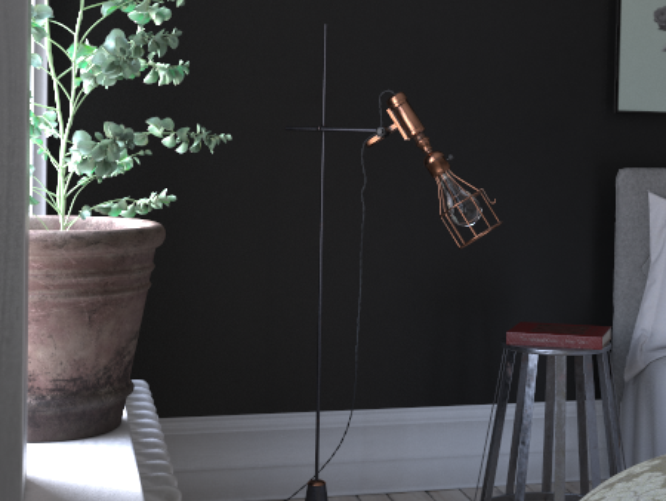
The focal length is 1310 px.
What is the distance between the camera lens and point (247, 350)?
5121mm

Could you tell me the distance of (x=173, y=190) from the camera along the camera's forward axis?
5.01 meters

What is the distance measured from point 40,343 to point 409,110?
247 cm

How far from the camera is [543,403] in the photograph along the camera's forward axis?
5371mm

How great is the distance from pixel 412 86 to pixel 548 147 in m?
0.62

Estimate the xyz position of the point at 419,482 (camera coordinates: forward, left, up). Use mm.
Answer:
(5261, -347, -919)

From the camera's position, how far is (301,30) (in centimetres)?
505

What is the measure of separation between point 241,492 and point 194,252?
93 cm

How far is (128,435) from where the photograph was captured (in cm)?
224

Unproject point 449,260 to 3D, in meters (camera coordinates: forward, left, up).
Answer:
(5.24, -0.46, -0.04)

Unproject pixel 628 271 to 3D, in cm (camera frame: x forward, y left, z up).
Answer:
(523, -119, -9)

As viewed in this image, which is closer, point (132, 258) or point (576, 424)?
point (132, 258)

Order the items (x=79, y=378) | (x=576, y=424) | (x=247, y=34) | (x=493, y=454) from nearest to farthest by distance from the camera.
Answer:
(x=79, y=378), (x=493, y=454), (x=247, y=34), (x=576, y=424)

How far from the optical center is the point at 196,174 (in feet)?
16.5

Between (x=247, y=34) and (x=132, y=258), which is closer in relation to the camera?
(x=132, y=258)

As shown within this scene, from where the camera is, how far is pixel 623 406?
5205mm

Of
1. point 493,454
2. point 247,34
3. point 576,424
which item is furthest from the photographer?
point 576,424

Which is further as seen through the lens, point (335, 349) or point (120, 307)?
point (335, 349)

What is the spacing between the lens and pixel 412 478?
525 cm

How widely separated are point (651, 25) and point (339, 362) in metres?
1.87

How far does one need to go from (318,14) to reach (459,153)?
2.56 ft

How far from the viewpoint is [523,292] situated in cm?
532

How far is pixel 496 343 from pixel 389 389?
0.47 meters
